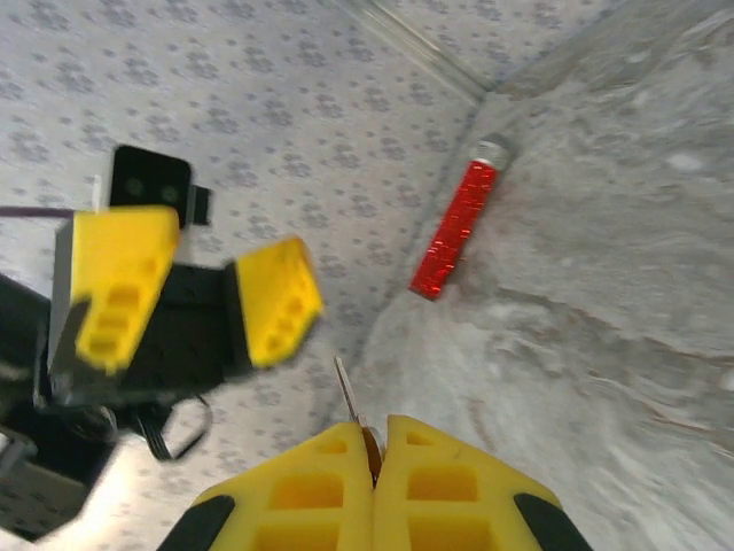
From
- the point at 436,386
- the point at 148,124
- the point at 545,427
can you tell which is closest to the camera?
the point at 545,427

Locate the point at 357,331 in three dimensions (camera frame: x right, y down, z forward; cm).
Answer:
(-1.9, 9.4, 76.3)

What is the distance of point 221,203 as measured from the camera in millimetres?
685

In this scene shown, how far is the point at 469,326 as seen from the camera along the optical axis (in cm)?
48.2

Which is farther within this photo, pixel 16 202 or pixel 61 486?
pixel 16 202

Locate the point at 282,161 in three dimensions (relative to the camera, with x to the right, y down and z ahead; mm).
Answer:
(-137, -184, 716)

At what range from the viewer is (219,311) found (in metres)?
0.236

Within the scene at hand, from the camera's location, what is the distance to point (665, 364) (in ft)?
0.897

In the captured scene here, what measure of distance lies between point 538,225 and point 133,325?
0.401 metres

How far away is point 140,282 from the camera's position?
6.07 inches

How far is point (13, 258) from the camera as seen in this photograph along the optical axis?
1.958 feet

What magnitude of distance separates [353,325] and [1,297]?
55.5 cm

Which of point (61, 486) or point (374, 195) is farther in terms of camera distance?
point (374, 195)

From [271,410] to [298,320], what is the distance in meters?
0.556

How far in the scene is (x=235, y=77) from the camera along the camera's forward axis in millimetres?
689

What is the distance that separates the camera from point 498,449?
36.0cm

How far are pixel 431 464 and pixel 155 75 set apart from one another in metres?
0.739

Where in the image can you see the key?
[345, 394]
